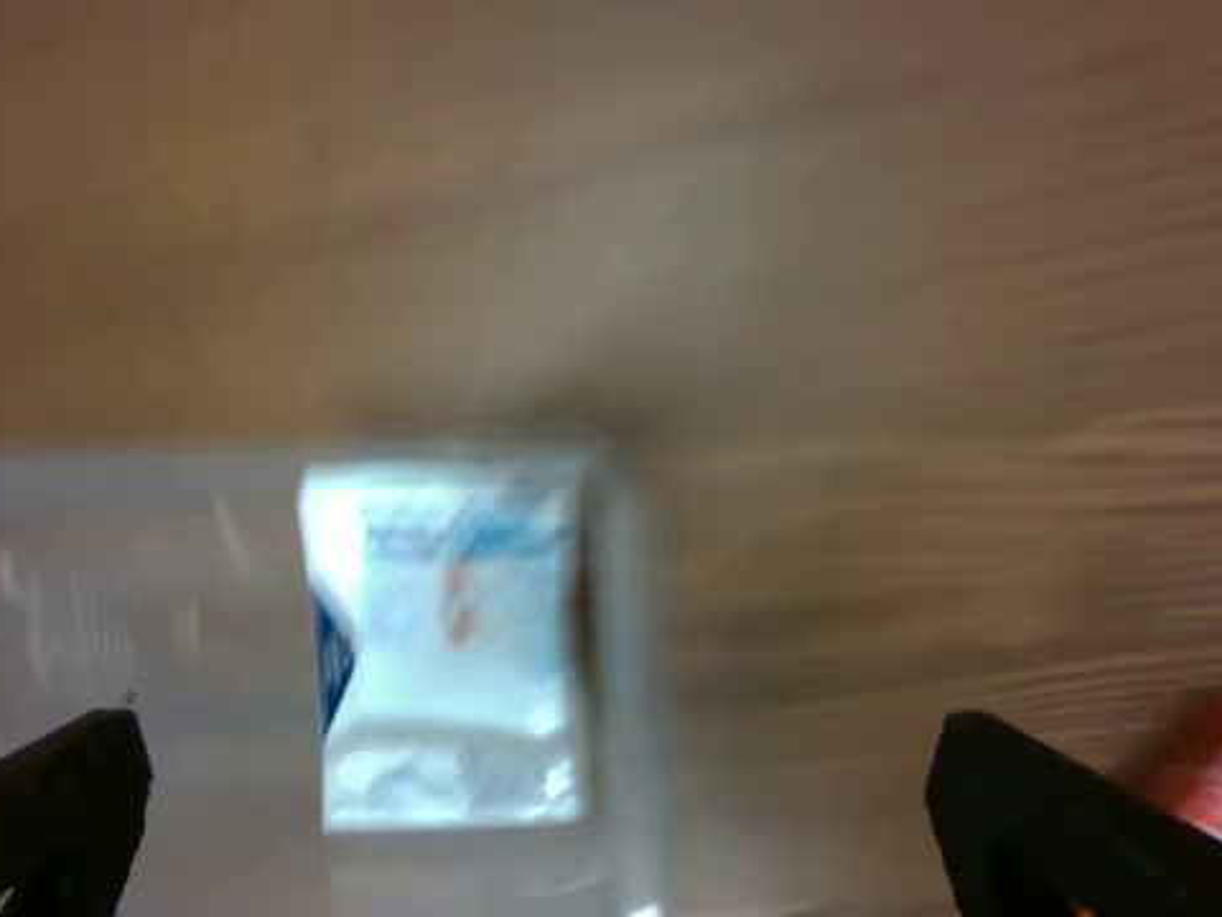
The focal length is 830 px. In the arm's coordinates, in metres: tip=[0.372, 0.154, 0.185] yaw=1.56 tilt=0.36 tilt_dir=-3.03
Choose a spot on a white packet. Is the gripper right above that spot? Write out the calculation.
White packet: at (436, 538)
Where the gripper would land: (552, 550)
Offset right in the picture ≈ -0.031 m
Offset up in the picture ≈ 0.004 m
Picture right, in the arm's axes = (cos(yaw), sin(yaw)) = (cos(1.56), sin(1.56)) = (0.011, 1.000)
Picture up, in the arm's axes = (-sin(yaw), cos(yaw)) = (-1.000, 0.011)
Move = offset right * picture right + offset up * picture up = -0.031 * (0.011, 1.000) + 0.004 * (-1.000, 0.011) = (-0.004, -0.031) m
Target = tip + move = (0.372, 0.154) + (-0.004, -0.031) = (0.368, 0.123) m
Length of the move = sqrt((-0.004)^2 + (-0.031)^2) = 0.031 m
Lined up (within 0.02 m)? 0.031 >= 0.02, so no
